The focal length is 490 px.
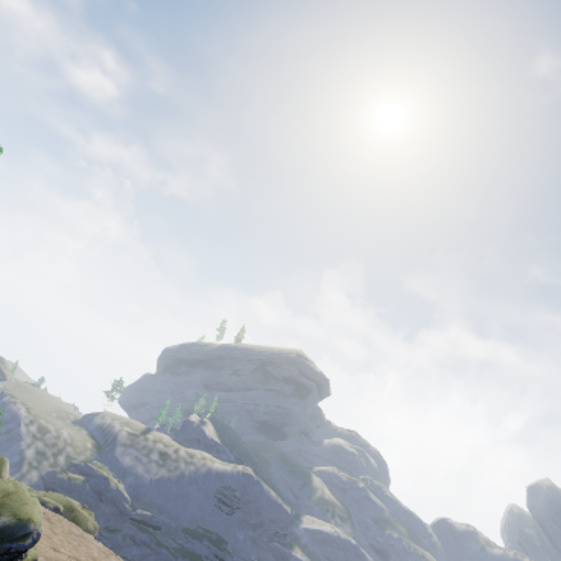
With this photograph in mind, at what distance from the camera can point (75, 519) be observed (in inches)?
2665

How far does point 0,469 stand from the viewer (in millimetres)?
48532

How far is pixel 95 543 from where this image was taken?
202 feet

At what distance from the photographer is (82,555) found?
184 ft

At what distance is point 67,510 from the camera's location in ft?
224
